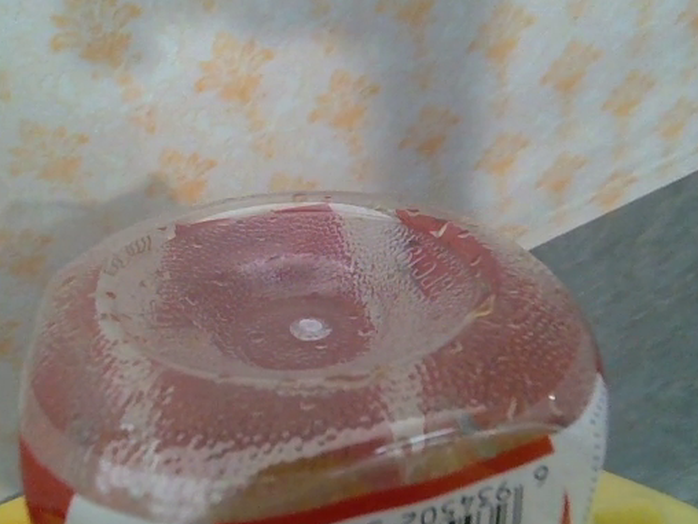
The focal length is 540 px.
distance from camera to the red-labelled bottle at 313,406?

56 millimeters.

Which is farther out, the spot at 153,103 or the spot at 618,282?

The spot at 618,282.

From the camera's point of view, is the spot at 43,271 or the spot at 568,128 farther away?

The spot at 568,128.

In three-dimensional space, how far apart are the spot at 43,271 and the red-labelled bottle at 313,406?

443 millimeters.

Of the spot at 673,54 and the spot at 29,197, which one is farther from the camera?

The spot at 673,54.

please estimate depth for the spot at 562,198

626 millimeters.

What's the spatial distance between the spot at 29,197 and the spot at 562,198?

534 millimeters.

